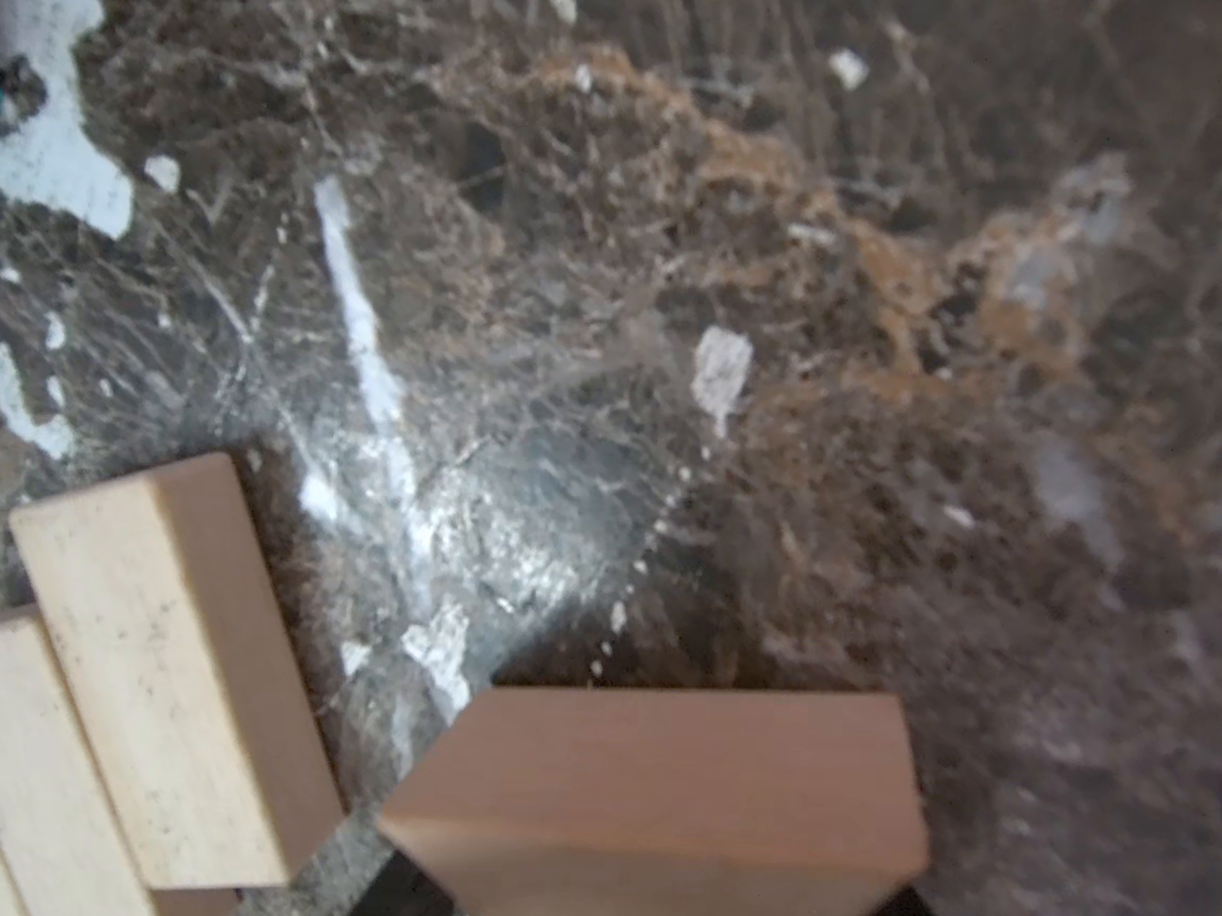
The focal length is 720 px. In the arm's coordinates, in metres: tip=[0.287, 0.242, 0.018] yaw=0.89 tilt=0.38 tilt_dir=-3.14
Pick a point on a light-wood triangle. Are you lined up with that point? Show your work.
Light-wood triangle: pixel (667, 811)
Going straight down, the gripper lands at: (635, 865)
Error right in the image ≈ 0.007 m
Error up in the image ≈ 0.021 m
Image right, in the arm's axes = (cos(yaw), sin(yaw)) = (cos(0.89), sin(0.89)) = (0.629, 0.777)
Image up, in the arm's axes = (-sin(yaw), cos(yaw)) = (-0.777, 0.629)
Move = error right × image right + error up × image up = 0.007 × (0.629, 0.777) + 0.021 × (-0.777, 0.629) = (-0.012, 0.019) m
Goal = tip + move = (0.287, 0.242) + (-0.012, 0.019) = (0.275, 0.261) m
Distance to move = √((-0.012)² + 0.019²) = 0.022 m
Lined up (within 0.02 m)? 0.022 ≥ 0.02, so no
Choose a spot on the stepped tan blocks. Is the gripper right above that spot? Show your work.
Stepped tan blocks: pixel (160, 668)
Going straight down, the gripper lands at: (635, 865)
Error right in the image ≈ -0.070 m
Error up in the image ≈ 0.021 m
Image right, in the arm's axes = (cos(yaw), sin(yaw)) = (cos(0.89), sin(0.89)) = (0.629, 0.777)
Image up, in the arm's axes = (-sin(yaw), cos(yaw)) = (-0.777, 0.629)
Move = error right × image right + error up × image up = -0.070 × (0.629, 0.777) + 0.021 × (-0.777, 0.629) = (-0.060, -0.041) m
Goal = tip + move = (0.287, 0.242) + (-0.060, -0.041) = (0.227, 0.201) m
Distance to move = √((-0.060)² + (-0.041)²) = 0.073 m
Lined up (within 0.02 m)? 0.073 ≥ 0.02, so no
